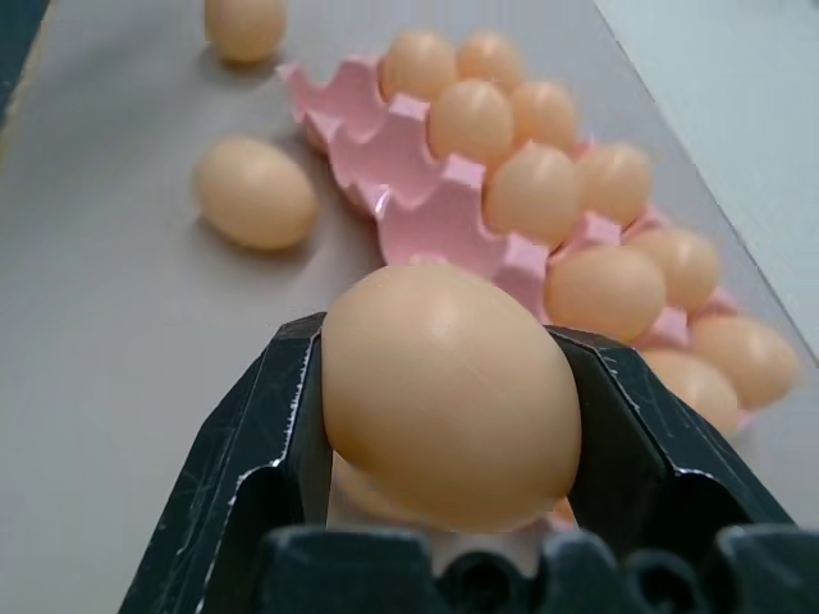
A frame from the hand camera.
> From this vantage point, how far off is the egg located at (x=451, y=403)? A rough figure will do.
7 centimetres.
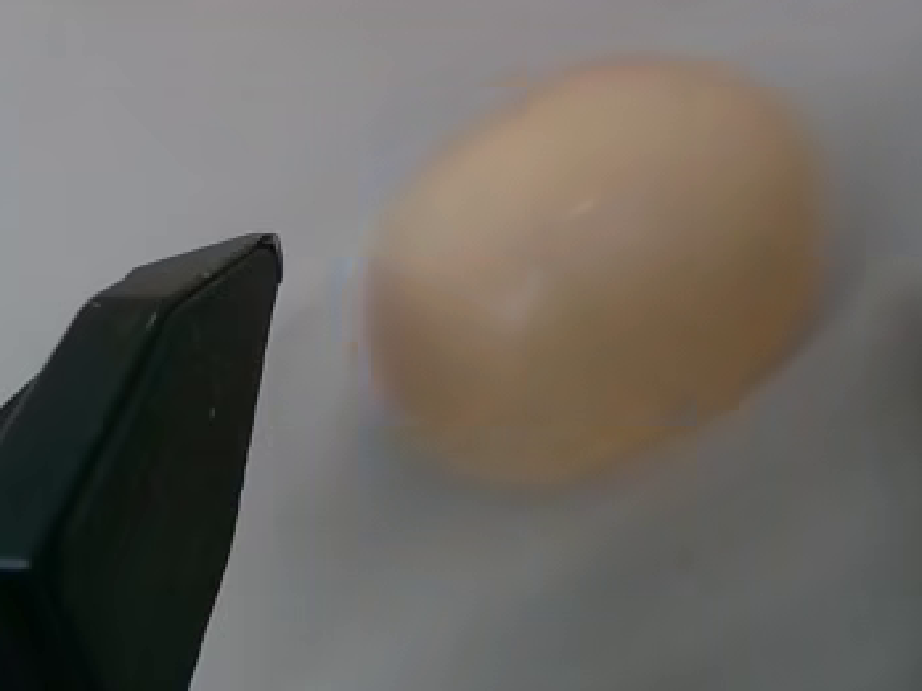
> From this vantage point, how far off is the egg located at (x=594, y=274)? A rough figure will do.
9 centimetres.
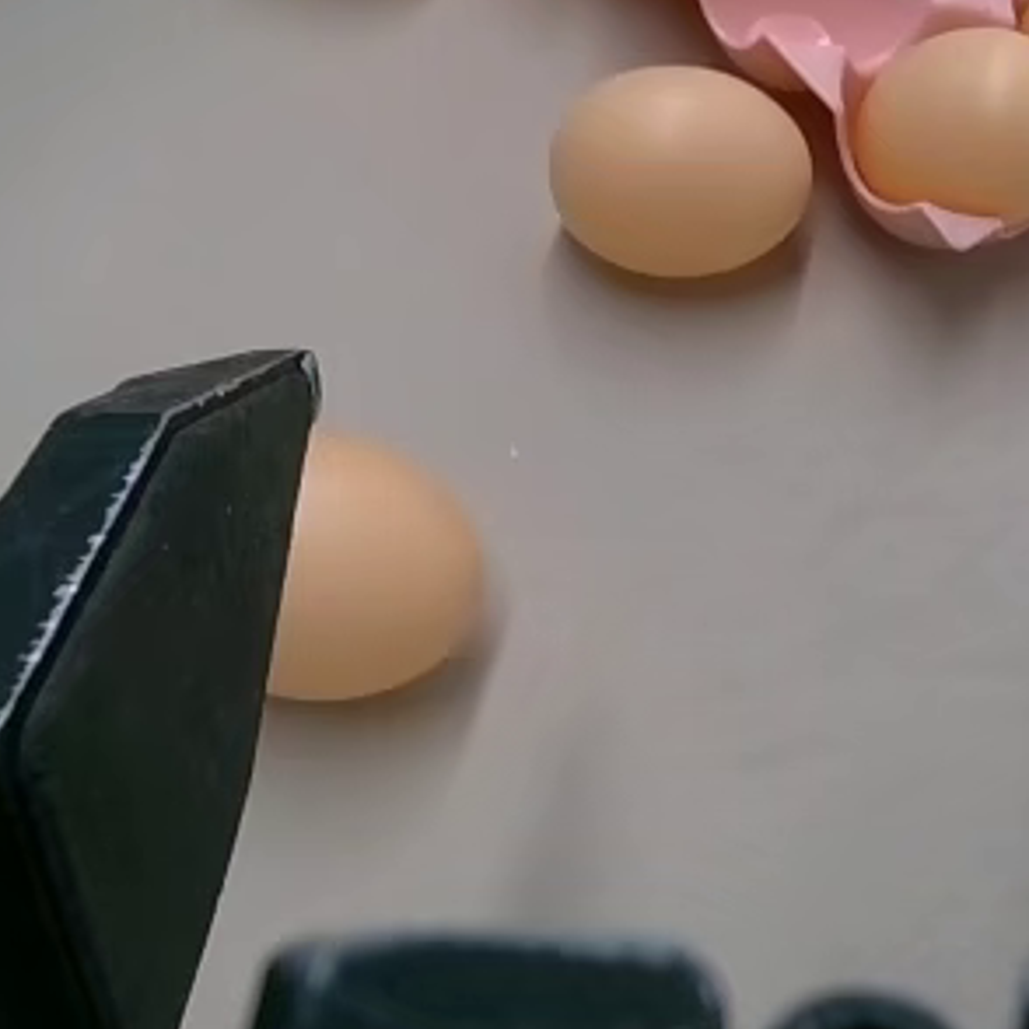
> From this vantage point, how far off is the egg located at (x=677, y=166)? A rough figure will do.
24 centimetres.
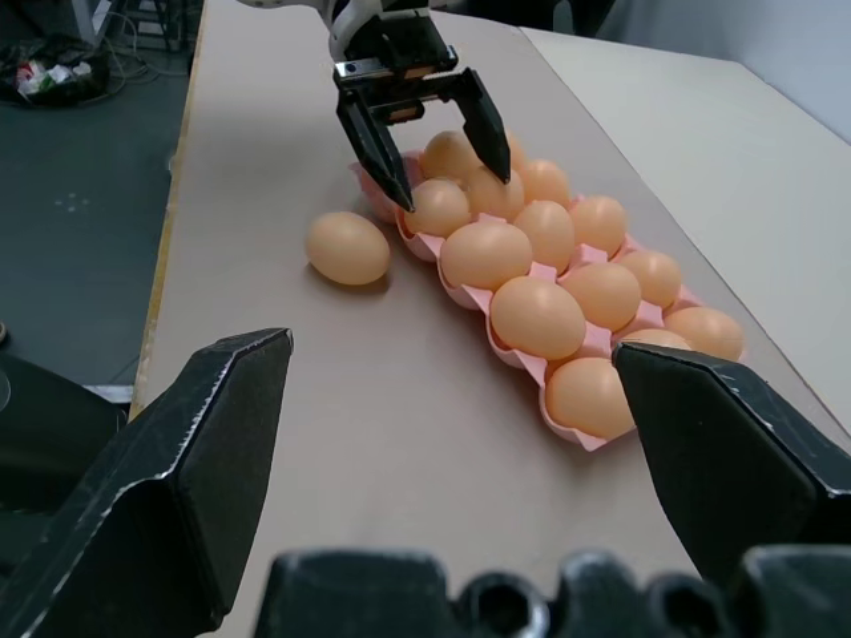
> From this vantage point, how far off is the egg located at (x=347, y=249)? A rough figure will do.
28 centimetres.
